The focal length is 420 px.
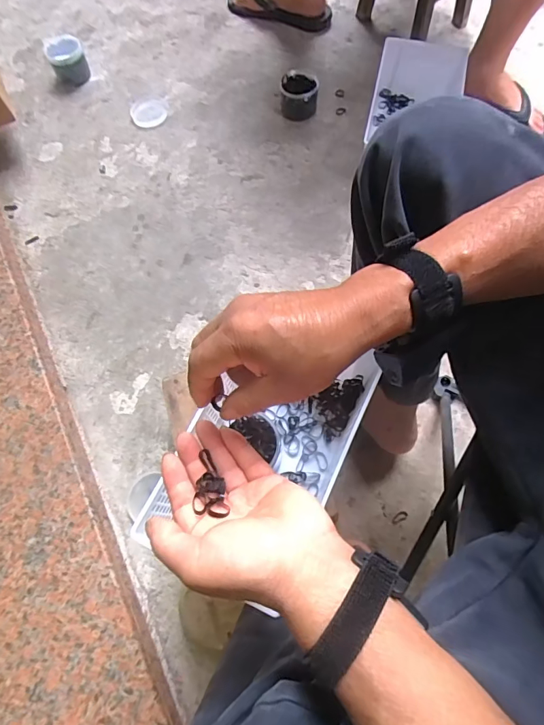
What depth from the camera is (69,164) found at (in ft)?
3.12

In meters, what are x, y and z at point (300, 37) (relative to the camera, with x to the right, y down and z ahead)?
(0.071, -0.811, 1.052)

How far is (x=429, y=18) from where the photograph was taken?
108.7 cm

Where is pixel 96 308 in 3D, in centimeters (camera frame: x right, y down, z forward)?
(-33.9, -10.5, 81.5)

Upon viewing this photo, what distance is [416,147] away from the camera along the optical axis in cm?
31.4

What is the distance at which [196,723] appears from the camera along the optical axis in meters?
0.32

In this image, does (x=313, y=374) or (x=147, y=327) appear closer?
(x=313, y=374)

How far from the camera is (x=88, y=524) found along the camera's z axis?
2.008 feet

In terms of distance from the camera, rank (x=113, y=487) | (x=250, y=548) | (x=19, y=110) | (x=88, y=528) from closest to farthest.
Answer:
(x=250, y=548), (x=88, y=528), (x=113, y=487), (x=19, y=110)

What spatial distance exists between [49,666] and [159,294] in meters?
0.60

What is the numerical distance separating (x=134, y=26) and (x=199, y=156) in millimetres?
486

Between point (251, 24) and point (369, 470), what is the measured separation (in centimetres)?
112.5

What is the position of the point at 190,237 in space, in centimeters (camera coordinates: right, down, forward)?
(-16.7, -25.4, 85.8)

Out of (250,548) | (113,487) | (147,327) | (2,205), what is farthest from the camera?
(2,205)

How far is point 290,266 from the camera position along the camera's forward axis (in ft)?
2.71

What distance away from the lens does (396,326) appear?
0.888 ft

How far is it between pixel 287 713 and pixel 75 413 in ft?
2.03

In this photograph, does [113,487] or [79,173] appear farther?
[79,173]

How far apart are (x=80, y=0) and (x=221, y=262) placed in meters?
0.93

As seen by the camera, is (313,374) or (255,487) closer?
(313,374)

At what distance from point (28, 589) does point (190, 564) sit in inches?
19.02

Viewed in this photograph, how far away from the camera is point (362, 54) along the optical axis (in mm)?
1038

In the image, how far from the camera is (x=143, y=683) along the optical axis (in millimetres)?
541
